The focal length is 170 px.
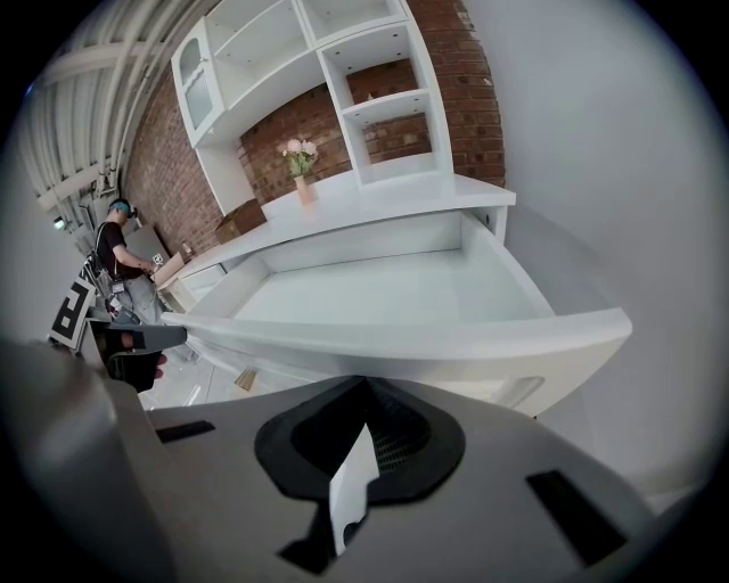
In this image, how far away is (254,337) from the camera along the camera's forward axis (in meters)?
0.122

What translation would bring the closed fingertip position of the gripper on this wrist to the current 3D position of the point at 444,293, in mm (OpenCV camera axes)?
(111, -48, 109)

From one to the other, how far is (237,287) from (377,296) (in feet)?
1.226

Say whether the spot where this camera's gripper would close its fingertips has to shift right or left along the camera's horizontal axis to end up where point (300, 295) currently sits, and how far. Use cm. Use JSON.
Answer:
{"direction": "left", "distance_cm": 11.9}

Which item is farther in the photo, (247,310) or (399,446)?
(247,310)

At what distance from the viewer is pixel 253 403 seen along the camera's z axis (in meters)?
0.061

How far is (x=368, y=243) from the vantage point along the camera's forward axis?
0.341 metres

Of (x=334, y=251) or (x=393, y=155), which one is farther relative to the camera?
(x=393, y=155)

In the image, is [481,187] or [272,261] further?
[272,261]

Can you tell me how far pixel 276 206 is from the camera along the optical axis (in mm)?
837

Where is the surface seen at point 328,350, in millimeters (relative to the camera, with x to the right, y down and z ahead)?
(-24, 39, 105)

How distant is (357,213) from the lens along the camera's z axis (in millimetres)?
230

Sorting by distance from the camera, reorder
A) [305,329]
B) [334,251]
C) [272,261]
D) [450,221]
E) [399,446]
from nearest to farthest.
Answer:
1. [399,446]
2. [305,329]
3. [450,221]
4. [334,251]
5. [272,261]

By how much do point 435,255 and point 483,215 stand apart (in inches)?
4.15

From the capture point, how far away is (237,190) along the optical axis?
0.721 meters

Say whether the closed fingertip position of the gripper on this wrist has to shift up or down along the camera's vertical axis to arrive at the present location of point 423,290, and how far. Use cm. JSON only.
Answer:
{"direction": "up", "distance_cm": 5.1}

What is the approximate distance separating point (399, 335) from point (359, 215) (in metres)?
0.177

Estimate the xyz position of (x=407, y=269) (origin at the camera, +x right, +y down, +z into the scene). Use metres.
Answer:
(0.069, -0.034, 0.284)

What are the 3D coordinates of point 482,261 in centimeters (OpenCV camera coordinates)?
(14.8, -3.6, 19.4)

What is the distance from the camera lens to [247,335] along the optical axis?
0.409 feet

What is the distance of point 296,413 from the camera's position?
5.9cm

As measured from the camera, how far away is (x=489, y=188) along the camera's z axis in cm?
19.2

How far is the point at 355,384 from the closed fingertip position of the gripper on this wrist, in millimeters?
14

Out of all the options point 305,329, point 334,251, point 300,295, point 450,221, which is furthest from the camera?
point 334,251

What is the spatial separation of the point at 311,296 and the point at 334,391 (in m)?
0.237

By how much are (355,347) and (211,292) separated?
16.35 inches

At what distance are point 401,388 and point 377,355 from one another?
0.023m
